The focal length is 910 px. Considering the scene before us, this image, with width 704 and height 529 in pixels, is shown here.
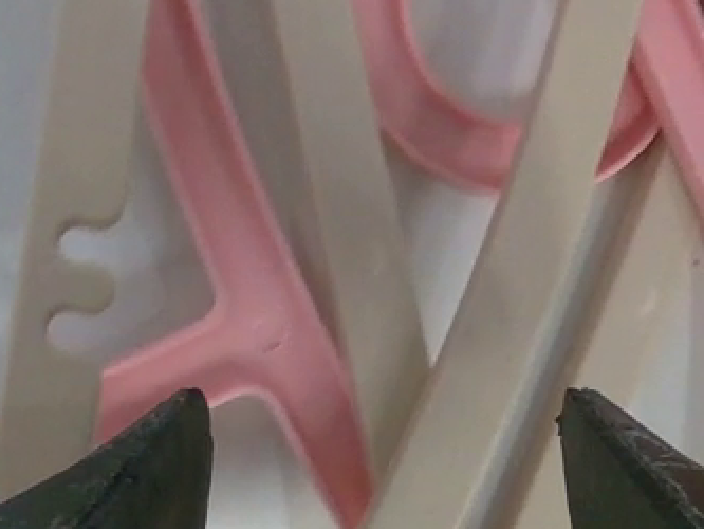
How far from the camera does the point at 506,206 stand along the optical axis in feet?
0.551

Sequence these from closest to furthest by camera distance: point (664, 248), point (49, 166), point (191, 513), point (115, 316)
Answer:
point (191, 513), point (49, 166), point (115, 316), point (664, 248)

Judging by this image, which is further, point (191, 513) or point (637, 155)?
point (637, 155)

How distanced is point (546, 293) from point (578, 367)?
0.095 feet

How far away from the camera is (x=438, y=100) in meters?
0.192

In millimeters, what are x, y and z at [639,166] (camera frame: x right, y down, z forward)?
(64, -22, 198)

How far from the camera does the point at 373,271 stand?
0.176 metres

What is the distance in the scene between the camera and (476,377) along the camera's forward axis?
0.170m

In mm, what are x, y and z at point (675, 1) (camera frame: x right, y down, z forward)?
(70, -57, 194)

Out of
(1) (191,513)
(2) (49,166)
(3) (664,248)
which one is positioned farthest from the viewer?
(3) (664,248)

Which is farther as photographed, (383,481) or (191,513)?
(383,481)

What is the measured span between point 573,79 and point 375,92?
1.62 inches

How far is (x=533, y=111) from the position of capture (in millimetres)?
171

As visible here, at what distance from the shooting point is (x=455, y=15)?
0.196 meters

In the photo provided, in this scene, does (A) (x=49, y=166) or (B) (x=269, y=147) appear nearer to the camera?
(A) (x=49, y=166)

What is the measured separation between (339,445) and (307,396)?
0.45 inches

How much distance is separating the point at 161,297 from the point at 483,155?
0.072m

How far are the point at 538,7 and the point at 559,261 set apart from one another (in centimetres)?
6.2

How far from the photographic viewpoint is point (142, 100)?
0.180 m

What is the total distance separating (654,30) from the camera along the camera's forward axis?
19.4 centimetres

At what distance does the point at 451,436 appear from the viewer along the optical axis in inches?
6.62

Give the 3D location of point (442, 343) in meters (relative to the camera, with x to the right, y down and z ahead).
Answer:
(0.018, 0.015, 0.172)

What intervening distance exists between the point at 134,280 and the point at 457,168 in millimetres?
70
